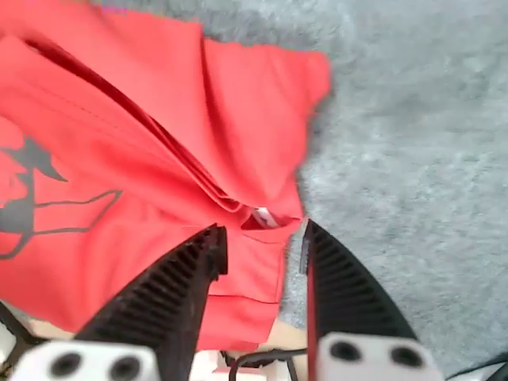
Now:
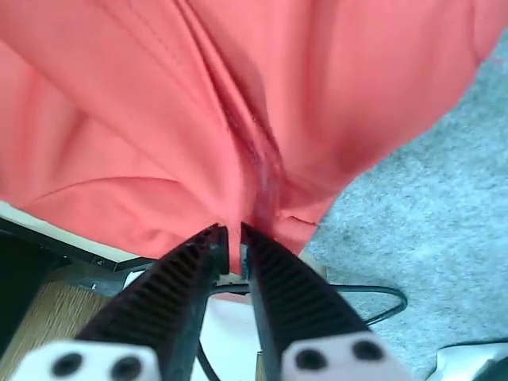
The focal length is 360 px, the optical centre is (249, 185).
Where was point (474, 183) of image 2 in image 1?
[371, 252]
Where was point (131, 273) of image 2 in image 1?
hidden
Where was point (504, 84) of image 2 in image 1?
[348, 197]
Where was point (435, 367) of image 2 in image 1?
out of view
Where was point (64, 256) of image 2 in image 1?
hidden
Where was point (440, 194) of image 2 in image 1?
hidden
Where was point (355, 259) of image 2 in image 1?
hidden
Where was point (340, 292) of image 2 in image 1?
hidden
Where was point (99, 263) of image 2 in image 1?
hidden
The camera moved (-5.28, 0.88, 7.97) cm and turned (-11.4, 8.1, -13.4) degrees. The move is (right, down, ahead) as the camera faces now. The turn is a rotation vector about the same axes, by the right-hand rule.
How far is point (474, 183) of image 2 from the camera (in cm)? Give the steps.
Match in image 1: (371, 252)
Lens distortion: small
With the camera's turn undone = (371, 252) rotated by (11.4, -8.1, 13.4) degrees = (305, 198)
Disparity in x = 305 - 474 = -169 px
Pixels from centre = 305 - 249 = 56 px
Depth = (focal length * move right - pixels from centre * move ahead) / disparity = (360 * (-5.28) - 56 * 7.97) / (-169) = (-1900.8 - 446.32) / (-169) = -2347.12 / (-169) = 13.9 cm
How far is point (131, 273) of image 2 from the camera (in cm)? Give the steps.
Match in image 1: hidden, so can't triangulate
Depth by eye: about 21.0 cm
